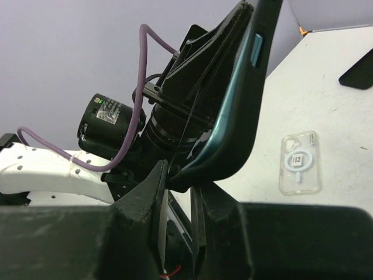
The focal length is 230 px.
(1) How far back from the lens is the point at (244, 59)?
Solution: Approximately 9.1 cm.
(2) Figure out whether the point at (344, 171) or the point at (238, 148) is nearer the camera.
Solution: The point at (238, 148) is nearer the lens.
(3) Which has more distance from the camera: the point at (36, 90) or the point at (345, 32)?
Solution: The point at (345, 32) is more distant.
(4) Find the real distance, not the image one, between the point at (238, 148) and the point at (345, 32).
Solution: My estimate is 78.3 cm.
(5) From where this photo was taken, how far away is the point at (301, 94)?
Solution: 60.5 cm or so.
